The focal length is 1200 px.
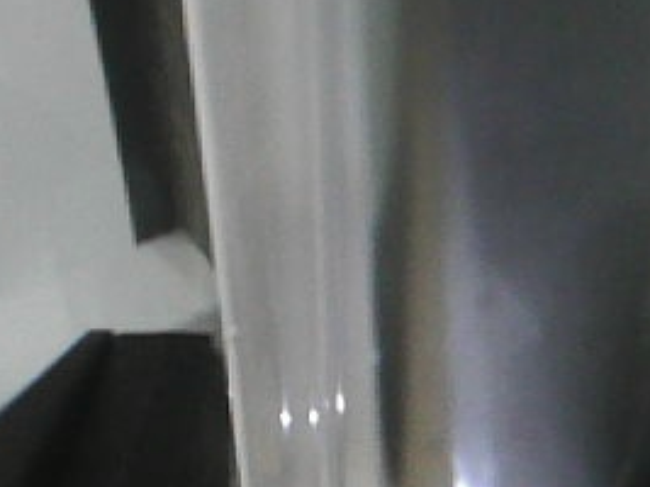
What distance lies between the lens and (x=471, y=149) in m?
0.08

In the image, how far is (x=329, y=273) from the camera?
88 mm

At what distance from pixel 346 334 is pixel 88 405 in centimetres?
2.3

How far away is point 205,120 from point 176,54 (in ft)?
0.23

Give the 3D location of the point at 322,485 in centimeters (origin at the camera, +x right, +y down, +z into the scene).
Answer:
(0.0, 2.1, 10.7)

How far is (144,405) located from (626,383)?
0.127 feet

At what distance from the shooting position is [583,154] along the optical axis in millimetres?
77

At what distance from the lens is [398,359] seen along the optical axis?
90mm

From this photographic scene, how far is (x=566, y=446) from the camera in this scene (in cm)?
9.4

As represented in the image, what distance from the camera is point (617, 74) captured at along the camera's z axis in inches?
2.90

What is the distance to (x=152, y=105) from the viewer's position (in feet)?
0.59

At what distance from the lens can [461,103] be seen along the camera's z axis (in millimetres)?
74

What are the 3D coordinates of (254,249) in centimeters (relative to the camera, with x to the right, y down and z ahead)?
(-0.5, 0.0, 9.3)

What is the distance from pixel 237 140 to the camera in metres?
0.09

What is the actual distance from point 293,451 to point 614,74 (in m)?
0.05

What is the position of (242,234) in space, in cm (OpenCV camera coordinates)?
(-0.6, -0.1, 9.3)

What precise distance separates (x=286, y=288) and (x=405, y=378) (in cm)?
1.1

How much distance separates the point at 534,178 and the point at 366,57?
1.4 centimetres
